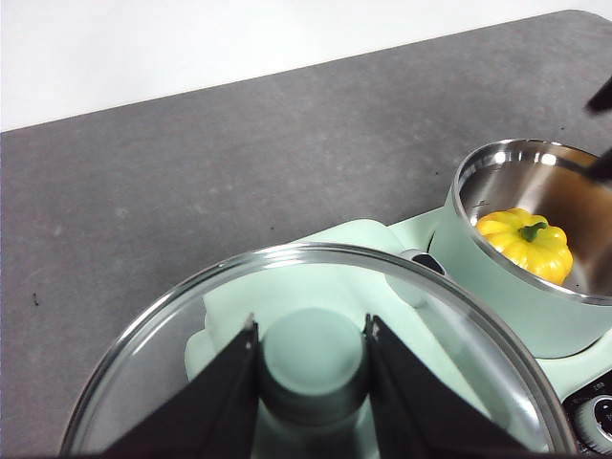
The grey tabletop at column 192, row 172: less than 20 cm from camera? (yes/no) no
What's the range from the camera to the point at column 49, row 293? 40.6 cm
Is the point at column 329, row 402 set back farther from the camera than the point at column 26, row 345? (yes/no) no
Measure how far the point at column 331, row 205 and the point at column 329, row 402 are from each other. 40.3 cm
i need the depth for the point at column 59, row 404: 34.3 cm
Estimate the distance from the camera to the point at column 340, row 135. 58.4 cm
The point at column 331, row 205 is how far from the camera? 50.0 cm
